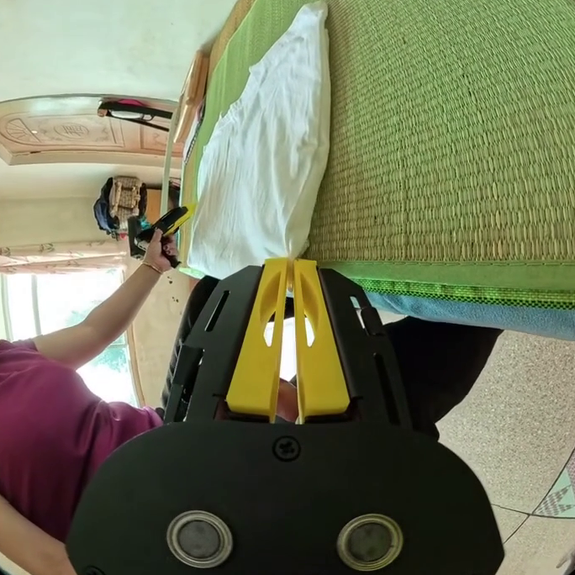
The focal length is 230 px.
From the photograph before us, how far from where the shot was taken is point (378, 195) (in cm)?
15.3

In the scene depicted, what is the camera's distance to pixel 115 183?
176.3 cm

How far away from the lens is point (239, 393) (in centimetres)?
6.5

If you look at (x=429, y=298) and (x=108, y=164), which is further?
(x=108, y=164)

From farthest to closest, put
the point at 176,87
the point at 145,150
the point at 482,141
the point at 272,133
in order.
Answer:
the point at 145,150 → the point at 176,87 → the point at 272,133 → the point at 482,141

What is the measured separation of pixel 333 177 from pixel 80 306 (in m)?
3.57

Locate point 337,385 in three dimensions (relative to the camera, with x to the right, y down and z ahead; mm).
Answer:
(15, 30, 67)

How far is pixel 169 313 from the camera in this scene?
2.91 meters

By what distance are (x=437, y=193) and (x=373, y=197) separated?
0.163 ft

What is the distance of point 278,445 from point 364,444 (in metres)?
0.02

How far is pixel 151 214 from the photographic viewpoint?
213.3 centimetres

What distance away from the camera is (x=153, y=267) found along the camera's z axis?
50.9 cm

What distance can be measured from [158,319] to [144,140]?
2176 mm

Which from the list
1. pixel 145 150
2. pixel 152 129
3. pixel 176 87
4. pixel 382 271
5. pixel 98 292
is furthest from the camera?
pixel 98 292

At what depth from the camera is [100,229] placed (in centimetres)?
230.4

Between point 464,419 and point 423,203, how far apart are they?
731mm

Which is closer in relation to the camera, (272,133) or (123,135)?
(272,133)

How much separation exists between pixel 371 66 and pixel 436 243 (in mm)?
164

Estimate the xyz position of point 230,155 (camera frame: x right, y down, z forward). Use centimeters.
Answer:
(-10.9, -25.0, 39.7)

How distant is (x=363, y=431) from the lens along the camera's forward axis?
0.166ft

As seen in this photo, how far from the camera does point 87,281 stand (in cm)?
239.7

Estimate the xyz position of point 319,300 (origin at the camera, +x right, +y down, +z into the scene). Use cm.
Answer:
(1.3, 0.5, 9.5)

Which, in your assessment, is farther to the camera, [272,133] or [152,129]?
[152,129]
